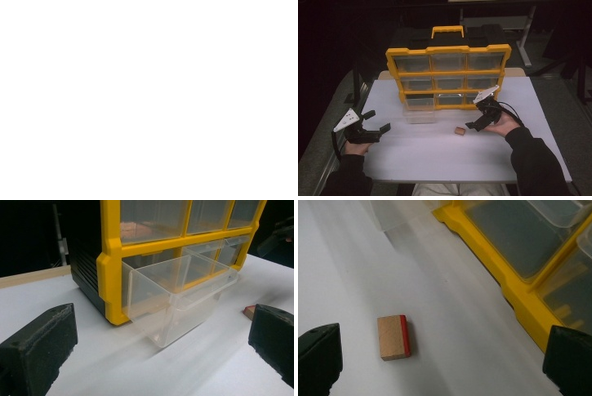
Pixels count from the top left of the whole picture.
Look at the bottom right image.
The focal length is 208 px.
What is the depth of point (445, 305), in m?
0.20
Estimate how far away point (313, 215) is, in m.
0.26
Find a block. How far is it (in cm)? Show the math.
Position in the image: (393, 337)
Edges: (391, 315), (396, 358)
Apparent span = √((396 − 391)² + (358 − 315)²) = 43 px
Physical span ≈ 3.7 cm
Distance from the camera = focal length × physical span / apparent span = 208 × 3.7 / 43 = 17.9 cm
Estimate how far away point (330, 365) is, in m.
0.08
